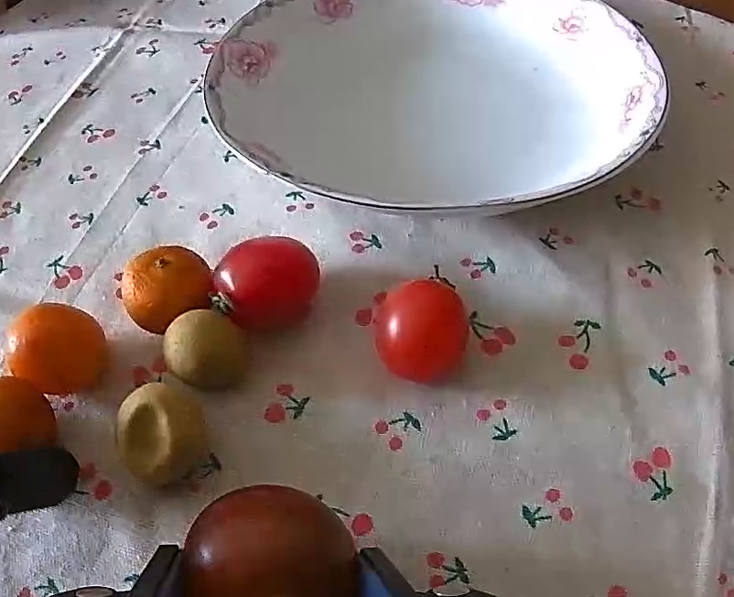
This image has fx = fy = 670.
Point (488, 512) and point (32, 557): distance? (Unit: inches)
They're about 5.3 inches apart.
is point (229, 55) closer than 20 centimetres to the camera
No
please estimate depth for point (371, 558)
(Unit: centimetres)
Estimated at 12.5 centimetres.
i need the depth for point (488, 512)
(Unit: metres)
Around 0.176 metres.
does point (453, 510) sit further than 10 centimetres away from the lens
Yes
